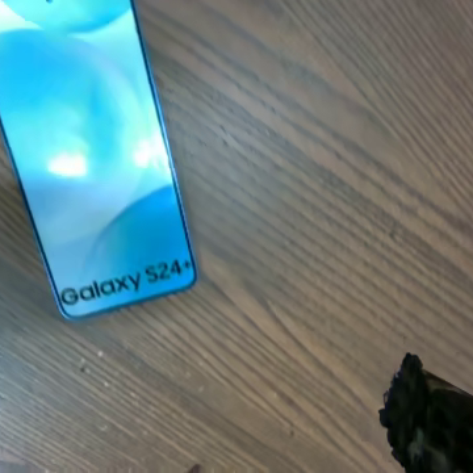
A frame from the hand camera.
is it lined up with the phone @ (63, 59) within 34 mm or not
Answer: no
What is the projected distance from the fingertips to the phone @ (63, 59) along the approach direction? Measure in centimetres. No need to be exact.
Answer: In the gripper's forward direction, the gap from the tips to the phone @ (63, 59) measures 14 cm.
